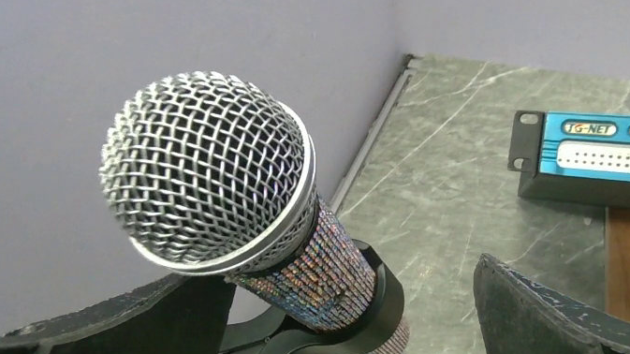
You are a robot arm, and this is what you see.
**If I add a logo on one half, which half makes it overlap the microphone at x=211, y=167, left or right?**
left

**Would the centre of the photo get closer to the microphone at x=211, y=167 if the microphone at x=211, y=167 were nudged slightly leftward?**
no

